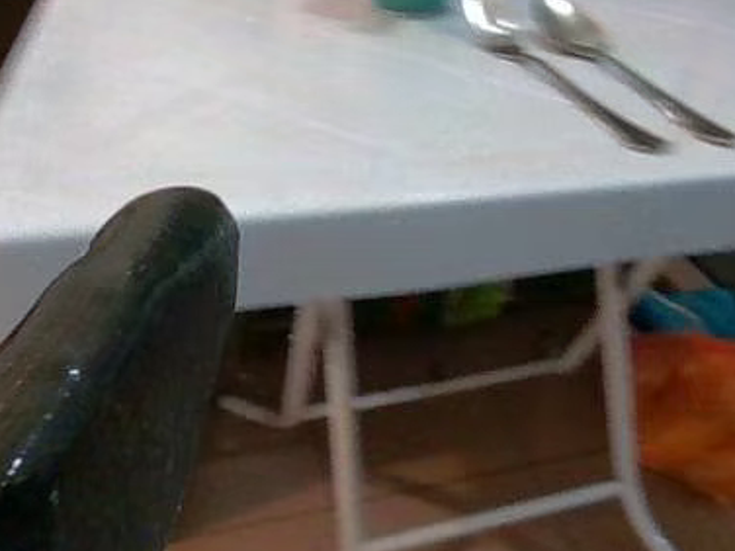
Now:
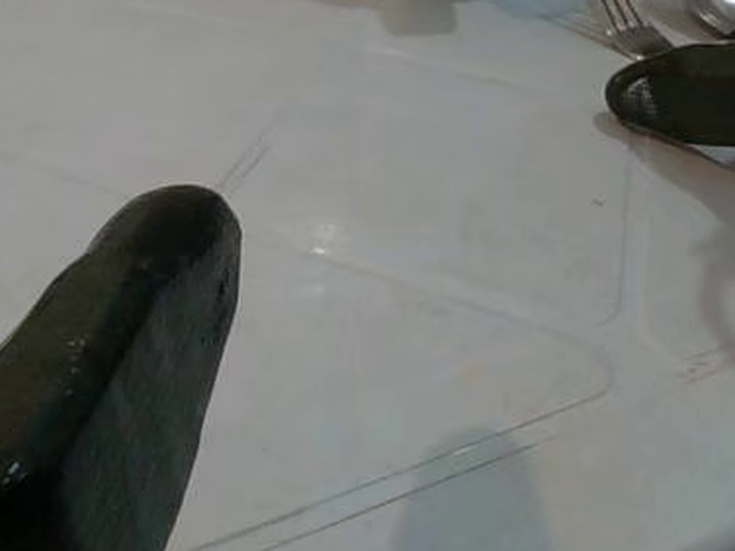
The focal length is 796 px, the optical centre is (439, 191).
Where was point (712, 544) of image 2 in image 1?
[394, 203]
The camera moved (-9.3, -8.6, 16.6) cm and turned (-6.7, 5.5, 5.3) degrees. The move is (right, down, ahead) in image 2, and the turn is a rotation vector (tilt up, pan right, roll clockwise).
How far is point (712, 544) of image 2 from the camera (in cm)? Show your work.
Same point in image 1: (394, 203)
Lens distortion: small
Without the rotation = (394, 203) rotated by (6.7, -5.5, -5.3) degrees = (313, 117)
Parallax in y = 117 - 544 = -427 px
Pixels from centre = 117 - 191 = -74 px
Depth = (focal length · move down - pixels from centre · move ahead) / parallax = (796 · (-8.6) - (-74) · 16.6) / (-427) = (-6845.6 - (-1228.4)) / (-427) = -5617.2 / (-427) = 13.2 cm
